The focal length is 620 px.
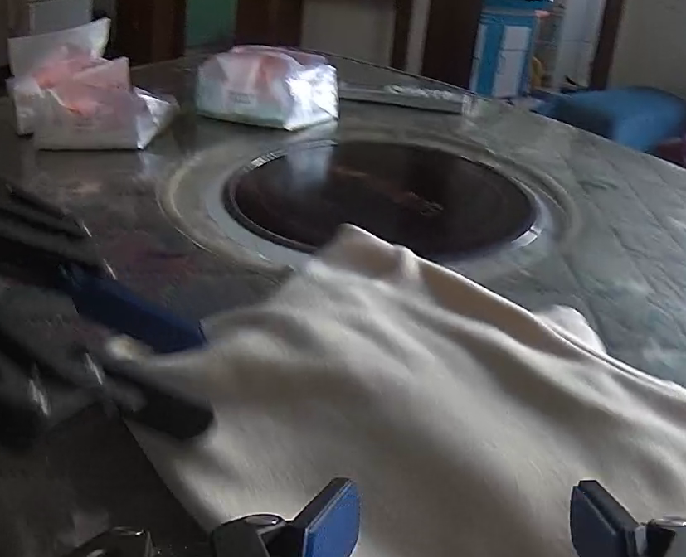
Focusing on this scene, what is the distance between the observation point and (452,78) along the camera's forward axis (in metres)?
2.611

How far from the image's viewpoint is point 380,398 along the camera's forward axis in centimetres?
21.6

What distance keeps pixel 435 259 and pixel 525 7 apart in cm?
329.5

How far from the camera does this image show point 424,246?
38.3cm

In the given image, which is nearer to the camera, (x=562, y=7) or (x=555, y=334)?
(x=555, y=334)

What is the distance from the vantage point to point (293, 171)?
48.6 centimetres

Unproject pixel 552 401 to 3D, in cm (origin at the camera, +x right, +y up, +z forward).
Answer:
(7.6, -4.4, 21.0)

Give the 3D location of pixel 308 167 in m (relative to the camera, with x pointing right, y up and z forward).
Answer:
(-0.029, 0.091, 0.498)

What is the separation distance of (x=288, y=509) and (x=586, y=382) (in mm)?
120

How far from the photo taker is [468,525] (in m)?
0.172

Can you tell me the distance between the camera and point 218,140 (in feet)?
1.789

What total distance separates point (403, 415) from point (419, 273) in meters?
0.097

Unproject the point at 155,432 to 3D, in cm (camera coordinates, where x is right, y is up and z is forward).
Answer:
(-6.7, -5.1, 20.2)

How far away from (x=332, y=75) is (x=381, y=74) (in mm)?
266

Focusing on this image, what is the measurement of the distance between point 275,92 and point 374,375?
39.3 centimetres

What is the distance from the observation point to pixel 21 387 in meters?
0.147

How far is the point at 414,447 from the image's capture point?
0.645 ft

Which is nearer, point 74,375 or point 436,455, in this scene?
point 74,375

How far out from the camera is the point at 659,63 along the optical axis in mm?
1797

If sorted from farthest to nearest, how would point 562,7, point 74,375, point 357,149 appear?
point 562,7, point 357,149, point 74,375

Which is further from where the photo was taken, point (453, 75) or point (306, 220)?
point (453, 75)

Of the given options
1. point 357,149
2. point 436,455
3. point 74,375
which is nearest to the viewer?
point 74,375

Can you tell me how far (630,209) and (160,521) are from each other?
42.0cm
